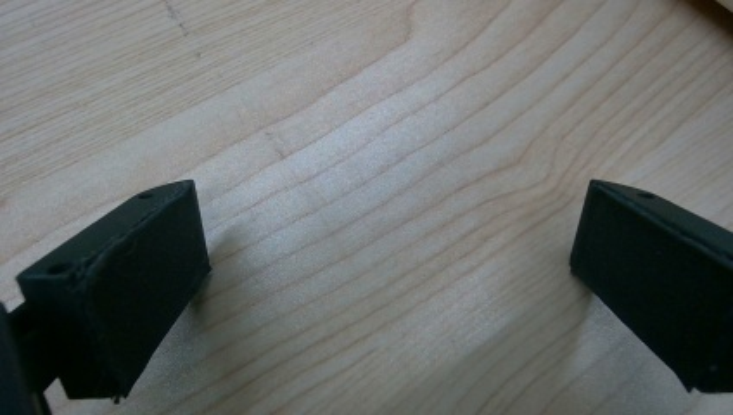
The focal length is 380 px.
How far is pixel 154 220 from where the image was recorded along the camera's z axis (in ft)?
0.22

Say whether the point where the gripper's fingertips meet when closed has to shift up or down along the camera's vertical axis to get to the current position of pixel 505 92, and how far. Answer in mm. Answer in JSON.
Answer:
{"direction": "up", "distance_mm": 32}

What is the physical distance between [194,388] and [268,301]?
0.03m

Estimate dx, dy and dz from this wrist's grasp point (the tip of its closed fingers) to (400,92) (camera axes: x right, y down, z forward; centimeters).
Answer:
(0.6, -3.2, 1.2)

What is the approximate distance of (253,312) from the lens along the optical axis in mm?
93

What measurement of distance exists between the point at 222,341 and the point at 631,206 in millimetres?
94

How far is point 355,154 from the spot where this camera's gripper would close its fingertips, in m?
0.01

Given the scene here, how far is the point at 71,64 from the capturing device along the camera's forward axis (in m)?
0.12

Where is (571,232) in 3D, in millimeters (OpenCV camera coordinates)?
(56, 7, 103)

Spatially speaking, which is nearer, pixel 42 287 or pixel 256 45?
pixel 42 287

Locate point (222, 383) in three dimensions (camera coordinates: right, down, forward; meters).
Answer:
(-0.034, 0.041, 0.087)

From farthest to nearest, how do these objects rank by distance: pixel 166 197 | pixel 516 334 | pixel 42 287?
pixel 516 334 → pixel 166 197 → pixel 42 287

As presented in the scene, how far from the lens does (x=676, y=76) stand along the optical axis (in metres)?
0.12

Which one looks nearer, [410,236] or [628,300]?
[628,300]

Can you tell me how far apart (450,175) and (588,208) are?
0.123 feet

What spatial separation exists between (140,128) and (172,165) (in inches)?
0.67

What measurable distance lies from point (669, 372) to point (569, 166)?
5.7cm

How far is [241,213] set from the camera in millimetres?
103

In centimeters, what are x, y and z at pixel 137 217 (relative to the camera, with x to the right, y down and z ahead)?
(-4.0, 0.2, 6.6)

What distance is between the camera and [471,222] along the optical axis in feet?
0.34

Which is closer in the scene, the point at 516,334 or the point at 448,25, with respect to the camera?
the point at 516,334

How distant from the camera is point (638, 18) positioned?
13.4 centimetres

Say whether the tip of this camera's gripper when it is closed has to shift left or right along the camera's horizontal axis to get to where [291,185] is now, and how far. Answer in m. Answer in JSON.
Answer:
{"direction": "left", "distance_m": 0.026}

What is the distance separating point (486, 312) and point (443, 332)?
1.2 centimetres

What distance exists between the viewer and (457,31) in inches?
5.09

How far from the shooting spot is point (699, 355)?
61mm

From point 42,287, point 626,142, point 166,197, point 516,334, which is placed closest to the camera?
point 42,287
